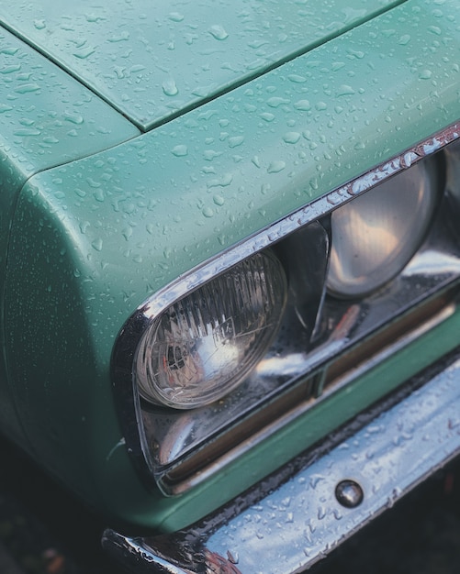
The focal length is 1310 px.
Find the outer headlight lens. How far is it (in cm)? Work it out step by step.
Location: (212, 335)
Edges: (146, 399), (282, 269)
Span in pixels = √((282 − 146)² + (399 − 269)²) = 188 px
Real span ≈ 14.2 cm
Depth = focal length × real span / span in pixels = 1310 × 14.2 / 188 = 98.9 cm
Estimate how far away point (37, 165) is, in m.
0.945
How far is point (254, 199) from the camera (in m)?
0.946
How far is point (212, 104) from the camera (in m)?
0.989
